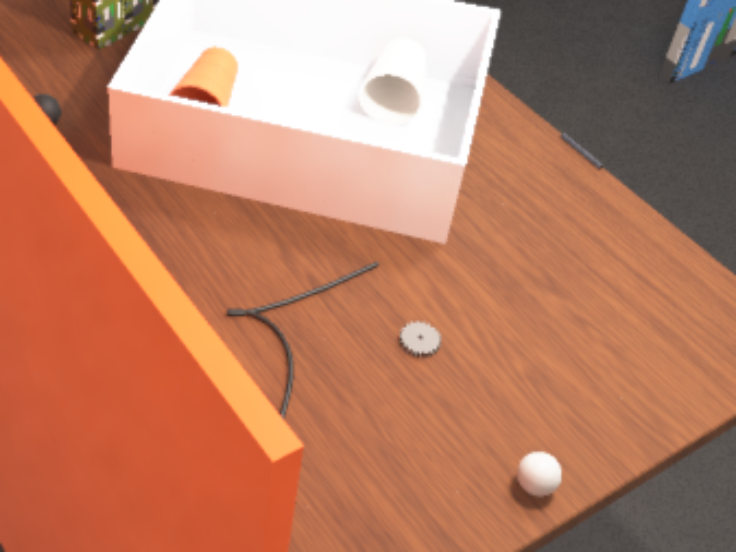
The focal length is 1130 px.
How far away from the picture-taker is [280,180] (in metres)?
1.272

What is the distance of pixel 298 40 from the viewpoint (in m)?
1.489

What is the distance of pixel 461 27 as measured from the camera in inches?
56.23

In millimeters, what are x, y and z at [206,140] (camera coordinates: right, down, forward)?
(-181, -152, 1252)

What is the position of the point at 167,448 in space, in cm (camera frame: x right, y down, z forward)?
(-13.6, 11.7, 75.8)

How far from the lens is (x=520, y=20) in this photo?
2818mm

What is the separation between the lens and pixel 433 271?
4.135 ft

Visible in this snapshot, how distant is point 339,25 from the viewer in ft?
4.789

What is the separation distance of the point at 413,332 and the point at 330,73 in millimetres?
447

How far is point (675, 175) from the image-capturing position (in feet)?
8.141

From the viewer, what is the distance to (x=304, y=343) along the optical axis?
116.8 cm

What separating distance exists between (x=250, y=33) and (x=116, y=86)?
31.6 centimetres

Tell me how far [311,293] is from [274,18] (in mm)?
448

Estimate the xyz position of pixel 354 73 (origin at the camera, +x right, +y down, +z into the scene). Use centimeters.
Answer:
(-1.8, -26.7, 148.4)

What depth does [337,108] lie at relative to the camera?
1430 millimetres

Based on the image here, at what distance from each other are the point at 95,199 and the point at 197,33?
83.4 cm
